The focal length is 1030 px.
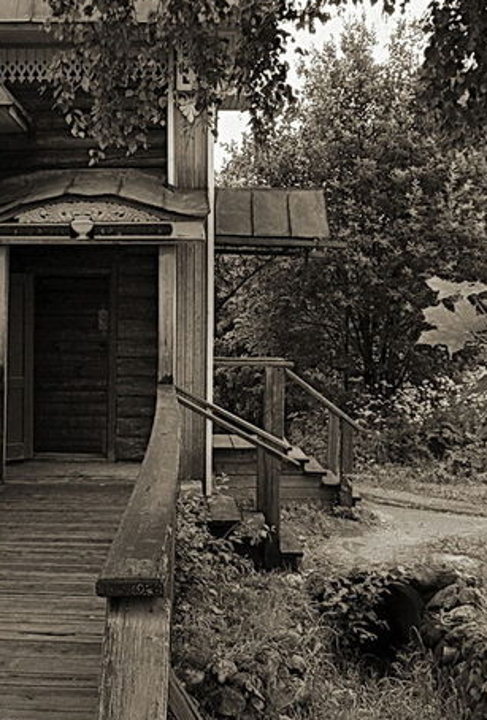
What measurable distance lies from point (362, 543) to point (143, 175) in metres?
4.38

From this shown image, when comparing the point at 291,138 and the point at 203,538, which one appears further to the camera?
the point at 291,138

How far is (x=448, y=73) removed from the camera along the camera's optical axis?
5.75 metres

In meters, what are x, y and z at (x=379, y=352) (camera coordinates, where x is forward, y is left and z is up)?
(18.56, -2.41, 0.12)

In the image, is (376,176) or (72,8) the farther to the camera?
(376,176)

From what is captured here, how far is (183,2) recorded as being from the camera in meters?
5.81

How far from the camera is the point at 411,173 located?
18.2 m

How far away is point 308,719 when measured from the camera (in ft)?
20.8

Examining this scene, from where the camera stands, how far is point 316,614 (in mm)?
8216

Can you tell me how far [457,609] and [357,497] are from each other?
4.39 m

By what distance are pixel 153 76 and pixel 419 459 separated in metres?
11.7

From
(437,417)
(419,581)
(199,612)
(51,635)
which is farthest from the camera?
(437,417)

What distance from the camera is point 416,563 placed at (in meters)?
9.22

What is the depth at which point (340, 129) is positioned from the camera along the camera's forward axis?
1873 cm

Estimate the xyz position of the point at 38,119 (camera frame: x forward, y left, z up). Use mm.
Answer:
(9209, 1849, 2170)

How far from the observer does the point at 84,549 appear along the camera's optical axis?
6601 mm

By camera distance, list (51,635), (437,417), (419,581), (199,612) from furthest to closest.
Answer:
1. (437,417)
2. (419,581)
3. (199,612)
4. (51,635)

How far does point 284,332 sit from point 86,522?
1184 centimetres

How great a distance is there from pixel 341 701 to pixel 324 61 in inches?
592

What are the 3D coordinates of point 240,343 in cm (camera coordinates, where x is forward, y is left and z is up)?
(1967, 7, 32)

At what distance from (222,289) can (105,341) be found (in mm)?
8836

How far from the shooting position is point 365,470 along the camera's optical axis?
1638 centimetres

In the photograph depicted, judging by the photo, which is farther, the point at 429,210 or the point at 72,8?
the point at 429,210
